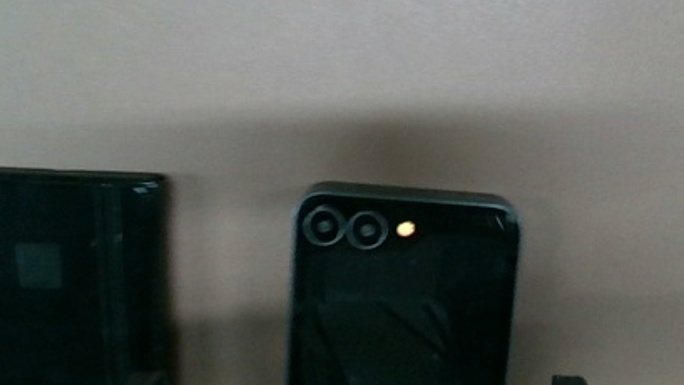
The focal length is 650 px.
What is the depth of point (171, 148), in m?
0.212
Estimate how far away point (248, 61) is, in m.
0.207
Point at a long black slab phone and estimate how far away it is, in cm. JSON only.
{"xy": [56, 320], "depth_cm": 21.0}
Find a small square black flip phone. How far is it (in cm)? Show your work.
Pixel: (400, 313)
Endpoints: (291, 306), (511, 322)
Apparent span = sqrt((511 - 291)^2 + (322 - 306)^2) = 221 px
Physical span ≈ 6.9 cm
Distance from the camera = focal length * physical span / apparent span = 650 * 6.9 / 221 = 20.3 cm
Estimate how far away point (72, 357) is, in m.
0.212
